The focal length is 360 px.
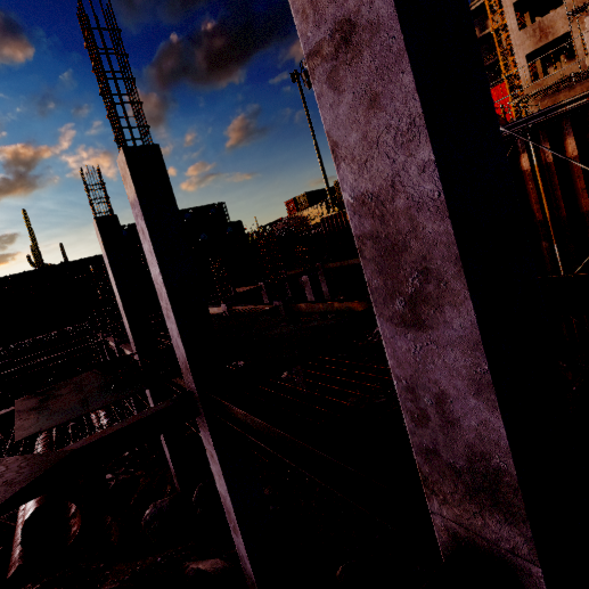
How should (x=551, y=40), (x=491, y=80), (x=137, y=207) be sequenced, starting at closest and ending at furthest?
(x=137, y=207) < (x=551, y=40) < (x=491, y=80)

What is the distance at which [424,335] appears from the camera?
1946 millimetres

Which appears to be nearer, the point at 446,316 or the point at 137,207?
the point at 446,316

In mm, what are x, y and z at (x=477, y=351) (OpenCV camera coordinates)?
(832, 252, 1734)

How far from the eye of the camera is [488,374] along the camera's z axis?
1.73 meters

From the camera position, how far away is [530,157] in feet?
31.3

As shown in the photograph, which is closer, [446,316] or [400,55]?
[400,55]

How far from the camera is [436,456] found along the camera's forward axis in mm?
2151

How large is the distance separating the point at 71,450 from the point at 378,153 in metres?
5.62

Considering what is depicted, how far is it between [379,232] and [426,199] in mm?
330

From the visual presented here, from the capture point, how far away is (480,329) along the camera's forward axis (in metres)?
1.69

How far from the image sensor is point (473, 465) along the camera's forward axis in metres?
1.97

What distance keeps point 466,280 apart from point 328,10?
1.49 m

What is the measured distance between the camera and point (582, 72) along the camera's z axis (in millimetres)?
24715

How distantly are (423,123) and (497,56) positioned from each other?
6890 centimetres

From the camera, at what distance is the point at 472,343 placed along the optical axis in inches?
68.6

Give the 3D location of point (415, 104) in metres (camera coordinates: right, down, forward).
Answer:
(0.53, -0.84, 1.58)

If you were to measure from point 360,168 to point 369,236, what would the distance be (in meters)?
0.37

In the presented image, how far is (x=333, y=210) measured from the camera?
28357 millimetres

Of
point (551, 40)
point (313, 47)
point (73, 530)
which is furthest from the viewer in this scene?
point (551, 40)

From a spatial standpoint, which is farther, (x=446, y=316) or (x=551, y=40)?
(x=551, y=40)

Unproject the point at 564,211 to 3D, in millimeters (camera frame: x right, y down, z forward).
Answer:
(6697, -2114, 9356)

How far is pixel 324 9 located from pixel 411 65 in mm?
637
